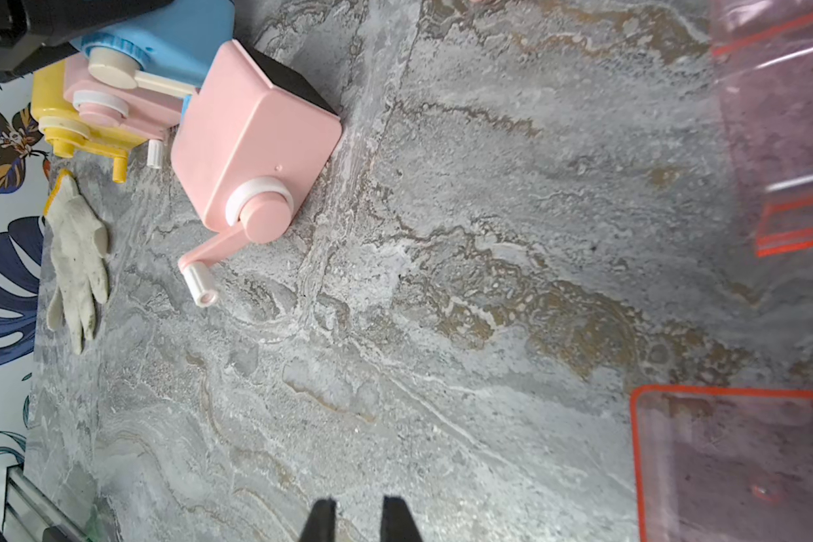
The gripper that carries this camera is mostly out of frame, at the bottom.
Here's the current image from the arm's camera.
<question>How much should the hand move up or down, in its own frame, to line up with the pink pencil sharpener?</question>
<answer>up by 1.7 inches</answer>
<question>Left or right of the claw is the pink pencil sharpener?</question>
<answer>left</answer>
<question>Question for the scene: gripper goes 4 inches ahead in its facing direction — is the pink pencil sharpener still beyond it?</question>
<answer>yes</answer>
